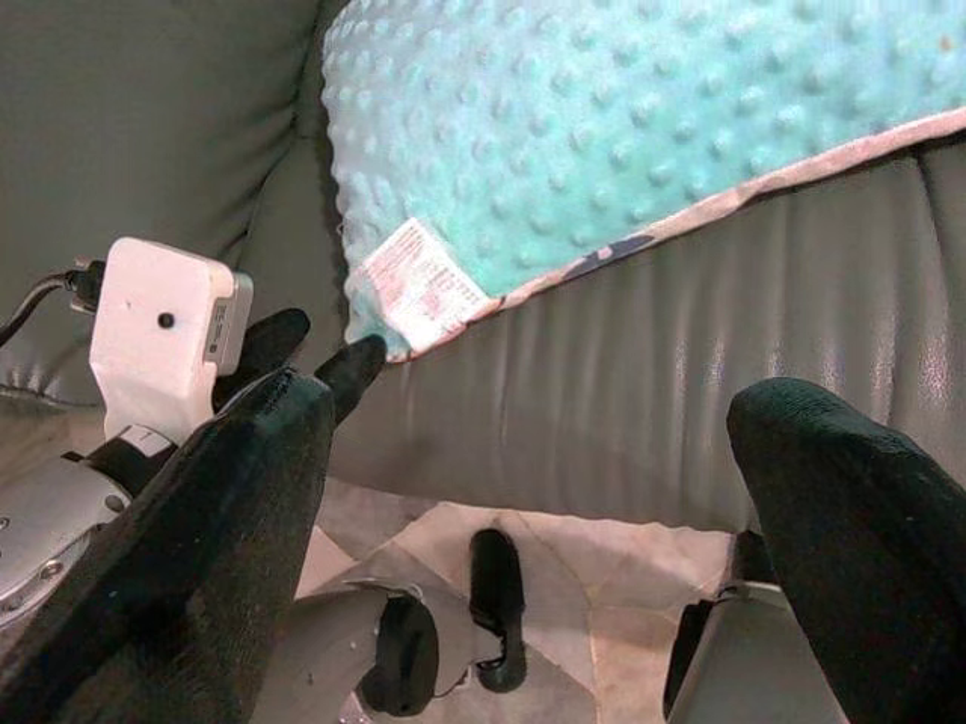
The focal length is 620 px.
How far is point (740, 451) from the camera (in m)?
0.103
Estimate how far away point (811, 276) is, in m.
0.288
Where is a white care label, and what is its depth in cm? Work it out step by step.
Position in the image: (427, 294)
Endpoints: (378, 247), (458, 331)
Size in pixels = √((458 - 378)² + (331 - 247)²) = 116 px
Real size ≈ 5.7 cm
Depth = focal length × real size / size in pixels = 620 × 5.7 / 116 = 30.5 cm
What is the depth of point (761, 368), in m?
0.293
